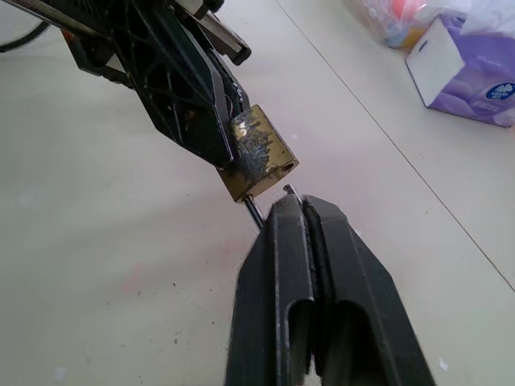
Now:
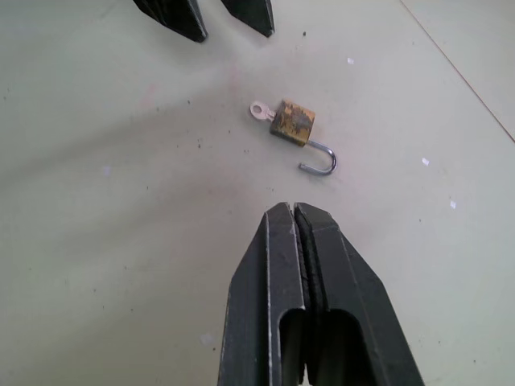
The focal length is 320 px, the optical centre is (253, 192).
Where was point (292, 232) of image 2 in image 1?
on the gripper
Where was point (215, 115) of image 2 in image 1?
[212, 329]
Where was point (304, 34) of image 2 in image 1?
hidden
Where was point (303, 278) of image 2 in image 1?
on the gripper
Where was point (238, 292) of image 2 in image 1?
on the gripper
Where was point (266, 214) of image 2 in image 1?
on the gripper
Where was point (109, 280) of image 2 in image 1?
out of view
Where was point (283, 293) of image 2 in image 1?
on the gripper
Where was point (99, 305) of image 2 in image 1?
out of view
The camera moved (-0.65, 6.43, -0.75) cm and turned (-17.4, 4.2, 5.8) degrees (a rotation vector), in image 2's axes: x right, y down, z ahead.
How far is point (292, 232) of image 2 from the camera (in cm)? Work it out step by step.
In image 1: it moves with the camera, so can't triangulate
Estimated depth: about 7.4 cm
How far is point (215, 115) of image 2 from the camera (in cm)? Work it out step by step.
In image 1: (212, 329)
Lens distortion: small
Corrected for the turn = (212, 329) rotated by (17.4, -4.2, -5.8) degrees = (200, 230)
Shift in y = 230 - 115 = 115 px
Pixels from centre = 230 - 192 = 38 px
Depth = (focal length * move down - pixels from centre * move ahead) / shift = (320 * 6.43 - 38 * (-0.75)) / 115 = (2057.6 - (-28.5)) / 115 = 2086.1 / 115 = 18.1 cm
